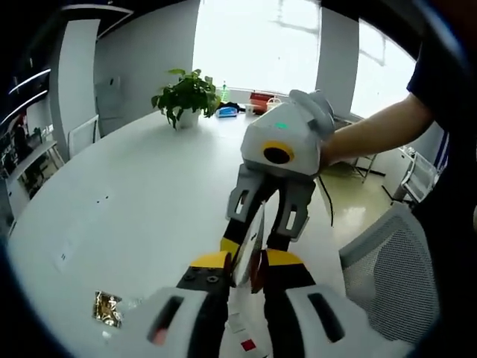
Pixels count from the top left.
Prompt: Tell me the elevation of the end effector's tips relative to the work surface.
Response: Roughly 15.0 cm

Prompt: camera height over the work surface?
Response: Roughly 26.3 cm

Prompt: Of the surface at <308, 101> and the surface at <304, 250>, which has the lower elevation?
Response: The surface at <304, 250>

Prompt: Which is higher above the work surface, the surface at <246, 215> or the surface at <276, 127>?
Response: The surface at <276, 127>

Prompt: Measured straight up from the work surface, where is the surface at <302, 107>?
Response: Roughly 24.7 cm

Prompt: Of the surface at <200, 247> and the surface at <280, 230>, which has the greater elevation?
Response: The surface at <280, 230>

